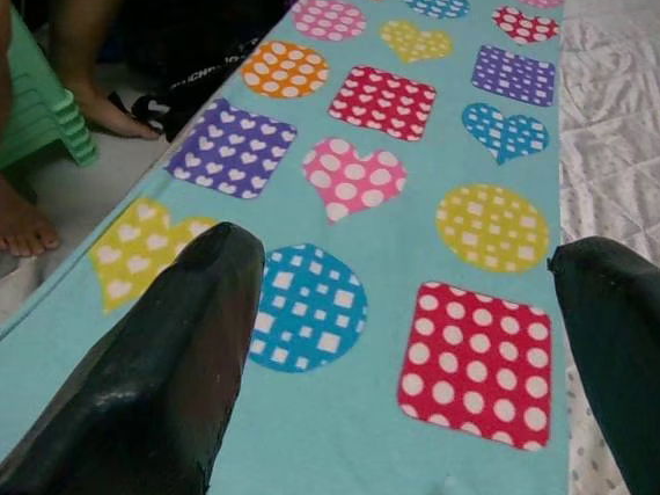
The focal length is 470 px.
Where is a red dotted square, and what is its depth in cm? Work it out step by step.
Pixel: (475, 377)
Edges: (408, 347), (551, 384)
Span in pixels = sqrt((551 - 408)**2 + (384 - 347)**2) = 148 px
Physical span ~ 13.4 cm
Distance from the camera = focal length * physical span / span in pixels = 470 * 13.4 / 148 = 42.6 cm
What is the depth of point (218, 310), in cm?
7.1
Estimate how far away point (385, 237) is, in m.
0.515
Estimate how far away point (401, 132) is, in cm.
63.2
